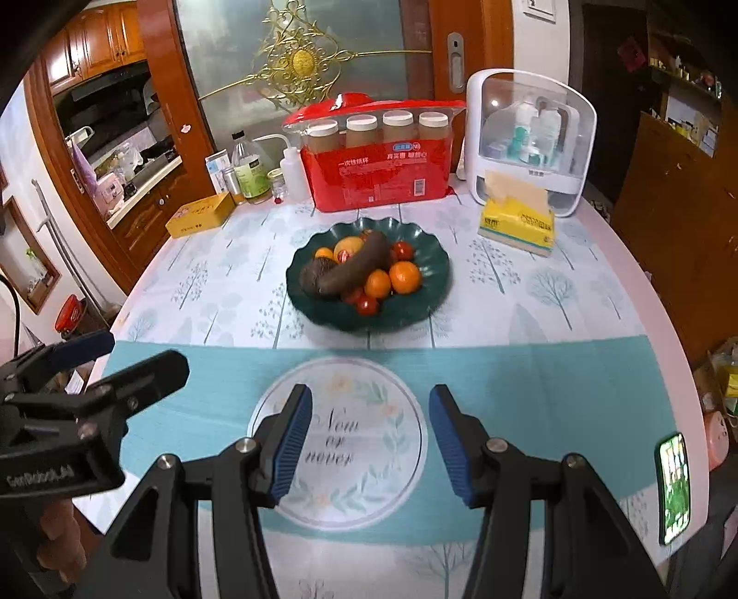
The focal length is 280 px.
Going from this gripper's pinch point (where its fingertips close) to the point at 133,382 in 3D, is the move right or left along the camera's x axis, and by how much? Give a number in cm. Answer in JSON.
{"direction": "left", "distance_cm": 9.1}

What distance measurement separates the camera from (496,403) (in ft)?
0.930

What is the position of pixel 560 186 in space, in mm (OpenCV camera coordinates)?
(369, -253, 413)

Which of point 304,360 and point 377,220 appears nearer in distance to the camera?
point 304,360

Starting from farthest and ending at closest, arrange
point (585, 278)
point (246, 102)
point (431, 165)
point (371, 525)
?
point (246, 102)
point (431, 165)
point (585, 278)
point (371, 525)

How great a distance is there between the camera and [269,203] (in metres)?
0.626

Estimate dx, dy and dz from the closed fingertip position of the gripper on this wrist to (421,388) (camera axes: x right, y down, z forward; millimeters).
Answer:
(57, 44, 179)

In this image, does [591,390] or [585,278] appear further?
[585,278]

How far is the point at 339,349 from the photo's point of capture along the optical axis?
35.1 cm

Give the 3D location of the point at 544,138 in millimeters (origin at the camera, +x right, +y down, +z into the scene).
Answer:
(353, -361, 402)

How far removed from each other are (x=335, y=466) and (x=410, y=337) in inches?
7.03

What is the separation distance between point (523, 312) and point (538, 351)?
65 mm

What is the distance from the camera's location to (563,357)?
302 millimetres

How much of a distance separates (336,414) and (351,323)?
0.117 m

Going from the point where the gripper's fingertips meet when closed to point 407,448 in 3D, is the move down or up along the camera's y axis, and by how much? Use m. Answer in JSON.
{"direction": "down", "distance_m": 0.100}

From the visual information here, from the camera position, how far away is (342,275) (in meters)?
0.339

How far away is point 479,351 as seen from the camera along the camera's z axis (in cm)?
32.7

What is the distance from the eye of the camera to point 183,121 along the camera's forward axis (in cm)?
49.7

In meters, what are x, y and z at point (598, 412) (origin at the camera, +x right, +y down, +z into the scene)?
(0.282, 0.118, 0.248)

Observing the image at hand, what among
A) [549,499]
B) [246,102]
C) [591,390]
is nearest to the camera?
[549,499]

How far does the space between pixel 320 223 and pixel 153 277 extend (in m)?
0.422

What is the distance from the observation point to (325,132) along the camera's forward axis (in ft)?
1.313

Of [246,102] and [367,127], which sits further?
[246,102]

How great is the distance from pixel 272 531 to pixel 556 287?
504 millimetres

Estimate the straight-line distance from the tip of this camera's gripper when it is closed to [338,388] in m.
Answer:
0.198

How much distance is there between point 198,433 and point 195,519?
0.984ft

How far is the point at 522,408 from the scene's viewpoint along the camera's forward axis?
0.900ft
